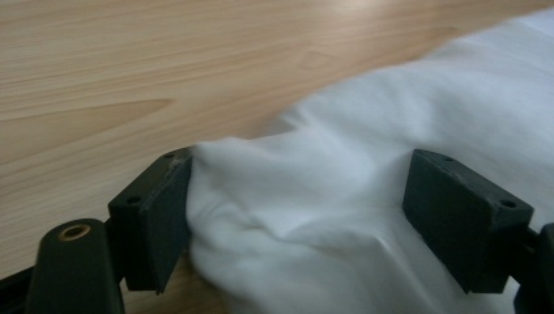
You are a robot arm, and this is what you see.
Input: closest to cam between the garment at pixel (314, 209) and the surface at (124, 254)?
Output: That would be the surface at (124, 254).
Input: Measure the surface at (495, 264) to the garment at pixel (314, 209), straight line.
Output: Best guess: 1.9 inches.
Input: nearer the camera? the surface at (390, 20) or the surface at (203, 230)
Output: The surface at (203, 230), by the look of it.
